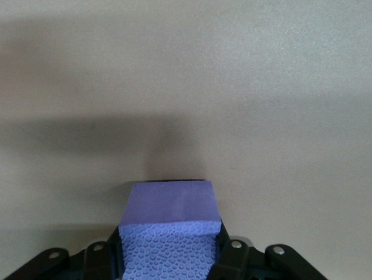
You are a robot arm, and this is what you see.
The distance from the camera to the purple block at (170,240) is 13.3 cm.
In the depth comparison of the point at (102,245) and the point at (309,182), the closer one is the point at (102,245).
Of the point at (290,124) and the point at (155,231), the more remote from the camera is the point at (290,124).
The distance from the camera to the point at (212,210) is 14.3 cm.
